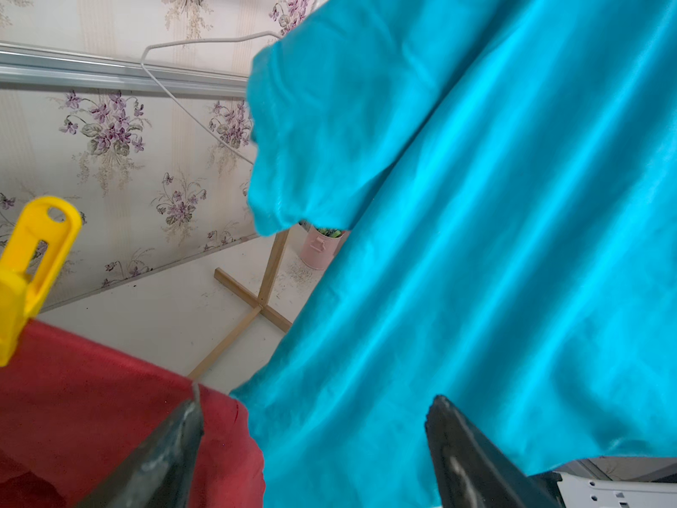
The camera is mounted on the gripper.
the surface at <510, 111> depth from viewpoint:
6.3 in
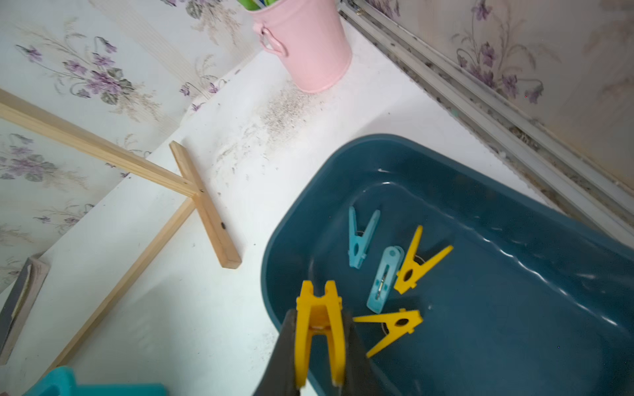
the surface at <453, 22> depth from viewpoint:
10.4 in
